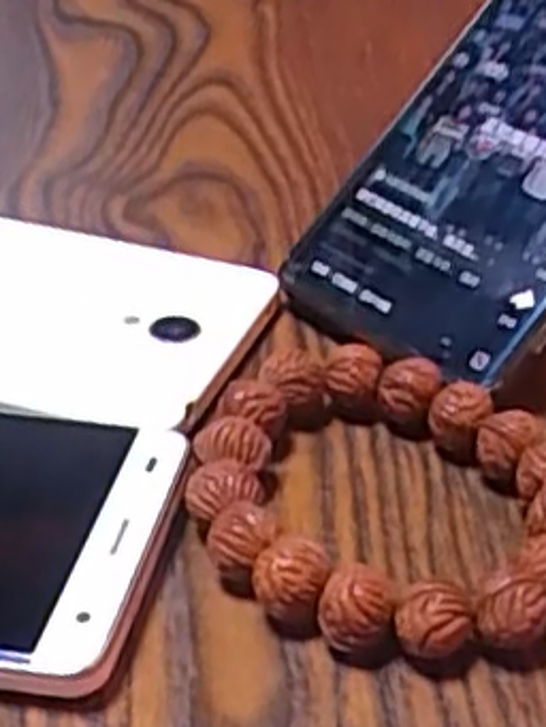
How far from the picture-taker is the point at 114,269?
352 mm

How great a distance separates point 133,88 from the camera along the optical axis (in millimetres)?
449

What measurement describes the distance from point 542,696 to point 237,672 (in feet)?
0.19

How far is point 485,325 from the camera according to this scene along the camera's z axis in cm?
29.2

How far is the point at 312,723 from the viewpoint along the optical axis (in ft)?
0.70

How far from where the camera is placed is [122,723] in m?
0.21

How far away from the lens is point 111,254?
1.139 feet

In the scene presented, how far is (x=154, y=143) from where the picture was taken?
0.40 m

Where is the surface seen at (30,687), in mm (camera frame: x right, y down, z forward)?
(-43, 57, 216)

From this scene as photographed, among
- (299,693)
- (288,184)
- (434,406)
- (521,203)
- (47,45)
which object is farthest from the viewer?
(47,45)

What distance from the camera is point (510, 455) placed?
26.0cm

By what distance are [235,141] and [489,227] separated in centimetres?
13.6

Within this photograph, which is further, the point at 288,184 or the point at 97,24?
the point at 97,24

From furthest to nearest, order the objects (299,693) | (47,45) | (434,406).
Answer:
(47,45) → (434,406) → (299,693)

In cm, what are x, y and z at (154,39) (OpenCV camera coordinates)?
(-4.4, -12.1, 49.0)

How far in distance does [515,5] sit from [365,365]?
0.11 m

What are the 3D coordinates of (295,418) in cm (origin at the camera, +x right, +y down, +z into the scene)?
(0.5, 1.3, 28.2)

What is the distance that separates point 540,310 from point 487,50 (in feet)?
0.27

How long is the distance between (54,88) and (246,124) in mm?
69

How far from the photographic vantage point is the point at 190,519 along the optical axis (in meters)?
0.25

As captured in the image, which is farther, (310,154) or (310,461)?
(310,154)

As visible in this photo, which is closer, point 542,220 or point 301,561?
point 301,561

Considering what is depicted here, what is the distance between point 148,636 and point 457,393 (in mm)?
89
